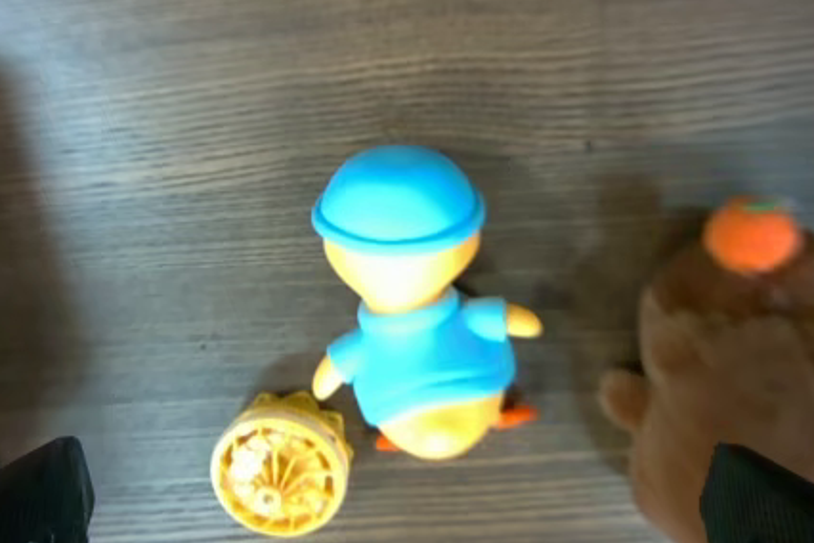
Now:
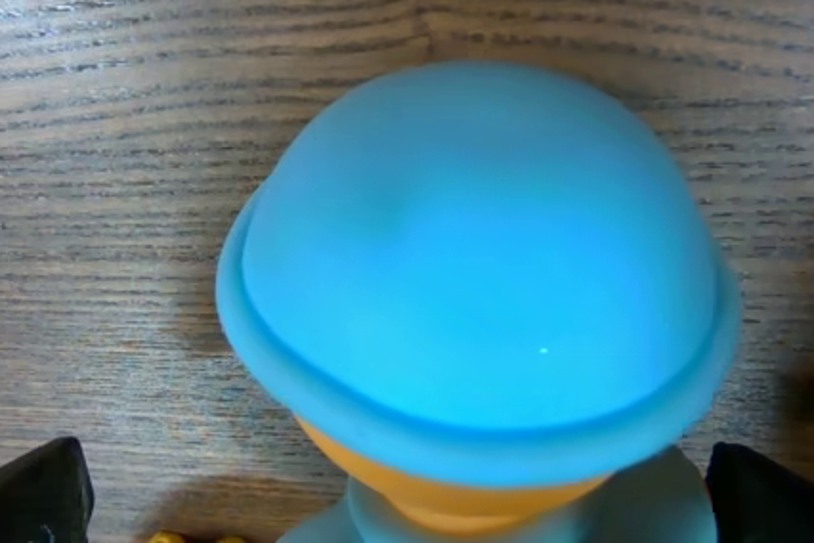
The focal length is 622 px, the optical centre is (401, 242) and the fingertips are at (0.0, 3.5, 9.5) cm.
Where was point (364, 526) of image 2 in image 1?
[362, 318]
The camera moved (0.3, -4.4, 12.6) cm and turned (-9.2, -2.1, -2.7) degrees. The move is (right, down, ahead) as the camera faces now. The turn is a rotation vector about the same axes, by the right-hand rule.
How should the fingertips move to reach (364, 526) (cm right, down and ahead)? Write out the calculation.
In image 1: (362, 318)
Lens distortion: small
Without the rotation = (362, 318) rotated by (9.2, 2.1, 2.7) degrees = (384, 216)
Shift in y = 216 - 526 = -310 px
Pixels from centre = 216 - 242 = -26 px
Depth = (focal length * move down - pixels from centre * move ahead) / shift = (622 * (-4.4) - (-26) * 12.6) / (-310) = (-2736.8 - (-327.6)) / (-310) = -2409.2 / (-310) = 7.8 cm
Right of the camera = (x - centre x) * depth / focal length = (364 - 401) * 7.8 / 622 = -0.5 cm
Down from the camera = (y - centre y) * depth / focal length = (526 - 242) * 7.8 / 622 = 3.6 cm
From the fingertips = (right, down, depth) - fingertips = (-0.5, 3.6, 7.8) - (0.0, 3.5, 9.5) = (-0.5, 0.1, -1.7) cm
Between the fingers? yes
